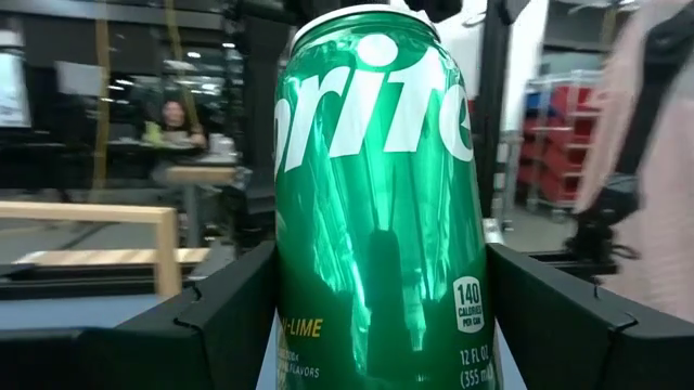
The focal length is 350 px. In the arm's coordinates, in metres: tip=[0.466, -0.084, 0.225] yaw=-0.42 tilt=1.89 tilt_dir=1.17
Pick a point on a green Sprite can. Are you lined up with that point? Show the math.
Green Sprite can: pixel (386, 315)
Where the gripper would land if lowered straight down: (382, 259)
Offset right in the picture ≈ -0.001 m
Offset up in the picture ≈ -0.025 m
Picture right, in the arm's axes = (cos(yaw), sin(yaw)) = (cos(-0.42), sin(-0.42)) = (0.913, -0.408)
Picture up, in the arm's axes = (-sin(yaw), cos(yaw)) = (0.408, 0.913)
Move = offset right × picture right + offset up × picture up = -0.001 × (0.913, -0.408) + (-0.025) × (0.408, 0.913) = (-0.011, -0.022) m
Target = tip + move = (0.466, -0.084) + (-0.011, -0.022) = (0.455, -0.106) m
Length of the move = √((-0.011)² + (-0.022)²) = 0.025 m
Lined up (within 0.02 m)? 0.025 ≥ 0.02, so no
